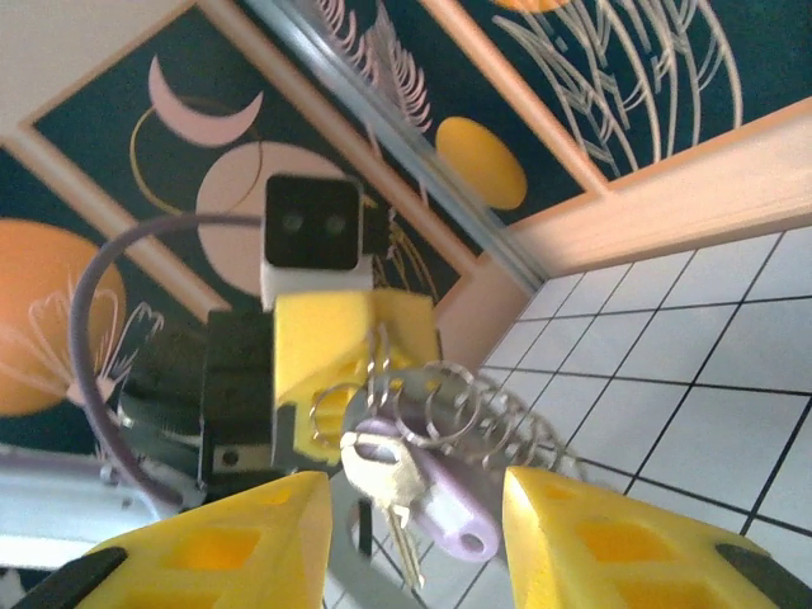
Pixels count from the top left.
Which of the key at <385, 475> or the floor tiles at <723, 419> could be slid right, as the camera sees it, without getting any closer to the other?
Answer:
The floor tiles.
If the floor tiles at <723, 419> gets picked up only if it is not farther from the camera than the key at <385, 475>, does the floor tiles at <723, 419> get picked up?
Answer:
No.
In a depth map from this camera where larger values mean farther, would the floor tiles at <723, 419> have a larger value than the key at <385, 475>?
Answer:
Yes.
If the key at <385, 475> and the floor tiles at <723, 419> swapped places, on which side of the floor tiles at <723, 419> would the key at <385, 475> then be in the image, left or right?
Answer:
Right.
